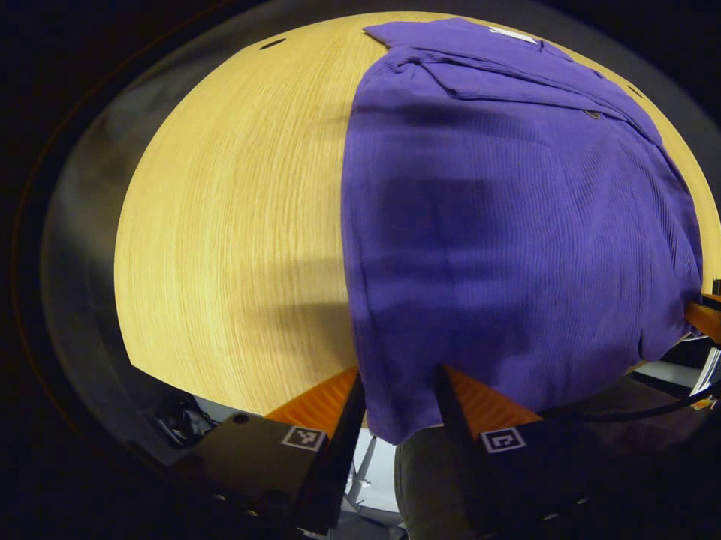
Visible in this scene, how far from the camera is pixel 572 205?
11.0 centimetres

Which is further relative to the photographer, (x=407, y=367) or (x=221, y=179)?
(x=221, y=179)

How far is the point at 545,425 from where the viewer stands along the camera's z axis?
0.165ft

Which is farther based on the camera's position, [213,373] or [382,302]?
[213,373]

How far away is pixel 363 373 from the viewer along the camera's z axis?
13.2cm

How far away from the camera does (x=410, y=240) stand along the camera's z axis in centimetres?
13.3

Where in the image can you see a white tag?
(512, 34)

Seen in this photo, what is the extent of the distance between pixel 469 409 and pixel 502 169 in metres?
0.16

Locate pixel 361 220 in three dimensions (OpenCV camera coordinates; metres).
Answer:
(0.000, -0.033, 0.139)

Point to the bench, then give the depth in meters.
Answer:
[230,225], 0.159 meters

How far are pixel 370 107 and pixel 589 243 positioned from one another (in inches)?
7.64

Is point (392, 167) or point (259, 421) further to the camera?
point (392, 167)

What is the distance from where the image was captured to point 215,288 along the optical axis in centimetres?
16.0

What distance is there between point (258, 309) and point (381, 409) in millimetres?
111

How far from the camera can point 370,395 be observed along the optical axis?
5.18 inches

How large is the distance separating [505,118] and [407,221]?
12.3 centimetres

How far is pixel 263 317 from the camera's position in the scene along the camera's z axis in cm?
15.1

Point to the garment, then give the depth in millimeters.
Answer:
(516,247), 119 millimeters

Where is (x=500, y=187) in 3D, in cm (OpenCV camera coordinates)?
(8.5, -6.0, 12.2)

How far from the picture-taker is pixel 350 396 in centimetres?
10.6
